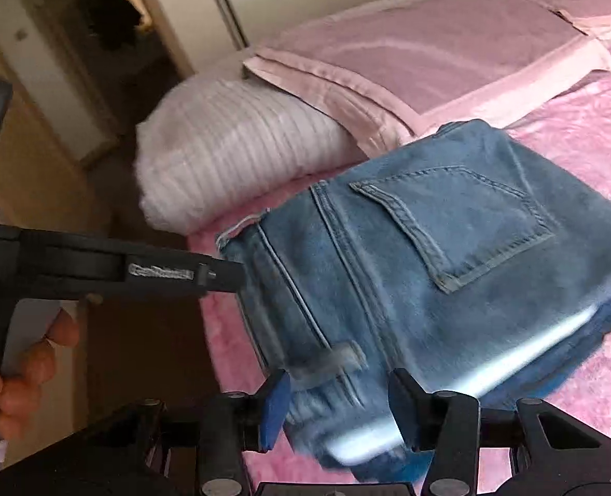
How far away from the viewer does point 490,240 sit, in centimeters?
Approx. 24.4 centimeters.
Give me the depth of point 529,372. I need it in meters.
Approx. 0.234 meters.
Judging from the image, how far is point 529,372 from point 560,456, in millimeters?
Approx. 218 millimeters.
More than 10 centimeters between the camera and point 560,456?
Nope.
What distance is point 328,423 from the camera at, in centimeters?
Approx. 20.4 centimeters.
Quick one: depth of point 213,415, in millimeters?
Approx. 82 millimeters.
